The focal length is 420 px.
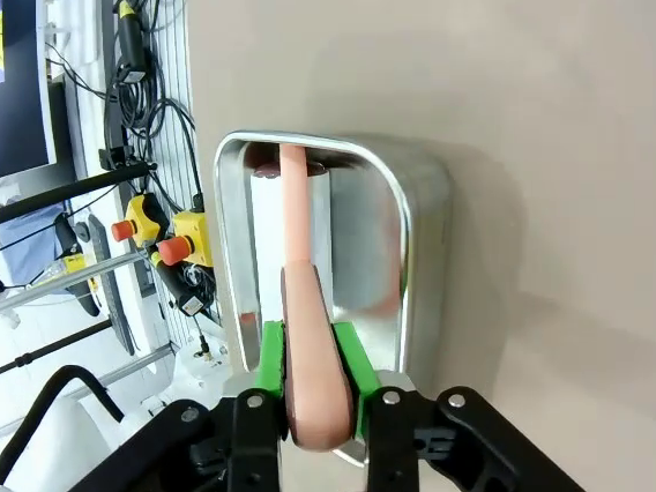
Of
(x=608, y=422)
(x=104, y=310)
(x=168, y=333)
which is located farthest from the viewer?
(x=104, y=310)

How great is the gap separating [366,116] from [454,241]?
8.0cm

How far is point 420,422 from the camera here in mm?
102

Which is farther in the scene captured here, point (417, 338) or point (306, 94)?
point (306, 94)

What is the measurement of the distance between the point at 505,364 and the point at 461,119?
12.6 cm

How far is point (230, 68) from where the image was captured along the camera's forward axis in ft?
0.915

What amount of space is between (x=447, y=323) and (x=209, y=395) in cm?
55.5

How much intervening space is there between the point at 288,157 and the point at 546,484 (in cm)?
15.5

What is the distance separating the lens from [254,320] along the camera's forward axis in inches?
10.62

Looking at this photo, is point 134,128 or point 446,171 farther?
point 134,128

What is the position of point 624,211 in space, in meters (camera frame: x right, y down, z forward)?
(0.120, -0.013, 0.139)

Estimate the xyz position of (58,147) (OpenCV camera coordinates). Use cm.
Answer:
(-76.0, -27.8, 98.7)

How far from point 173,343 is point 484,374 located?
90.9 cm

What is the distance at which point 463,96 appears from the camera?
0.569ft

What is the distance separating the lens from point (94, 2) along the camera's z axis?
649mm

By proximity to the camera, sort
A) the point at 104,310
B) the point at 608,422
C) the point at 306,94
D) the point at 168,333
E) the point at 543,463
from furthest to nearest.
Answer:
the point at 104,310 → the point at 168,333 → the point at 306,94 → the point at 608,422 → the point at 543,463

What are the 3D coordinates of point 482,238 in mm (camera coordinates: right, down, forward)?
(73, -3, 190)

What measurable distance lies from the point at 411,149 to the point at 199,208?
18.79 inches

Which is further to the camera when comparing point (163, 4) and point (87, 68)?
point (87, 68)

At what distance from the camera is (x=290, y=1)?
22.2 cm

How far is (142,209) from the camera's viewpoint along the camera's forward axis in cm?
74.0

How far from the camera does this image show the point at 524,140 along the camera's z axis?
16.1 centimetres

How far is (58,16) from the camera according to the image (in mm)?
799
